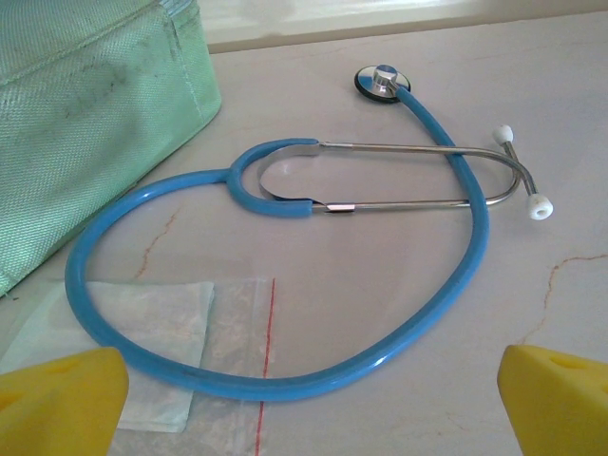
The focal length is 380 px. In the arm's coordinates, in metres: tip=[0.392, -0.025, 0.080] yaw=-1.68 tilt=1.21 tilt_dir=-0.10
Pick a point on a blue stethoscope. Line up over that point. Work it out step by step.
Blue stethoscope: pixel (285, 207)
Going straight down, the gripper lands at: (318, 438)
Error right in the picture ≈ -0.015 m
Error up in the picture ≈ 0.118 m
Picture right, in the arm's axes = (cos(yaw), sin(yaw)) = (cos(-1.68), sin(-1.68)) = (-0.109, -0.994)
Picture up, in the arm's axes = (-sin(yaw), cos(yaw)) = (0.994, -0.109)
Move = error right × picture right + error up × picture up = -0.015 × (-0.109, -0.994) + 0.118 × (0.994, -0.109) = (0.119, 0.002) m
New position = tip + move = (0.392, -0.025) + (0.119, 0.002) = (0.511, -0.023) m
Length of the move = √(0.119² + 0.002²) = 0.119 m
Lined up to begin with (within 0.02 m)? 0.119 ≥ 0.02, so no
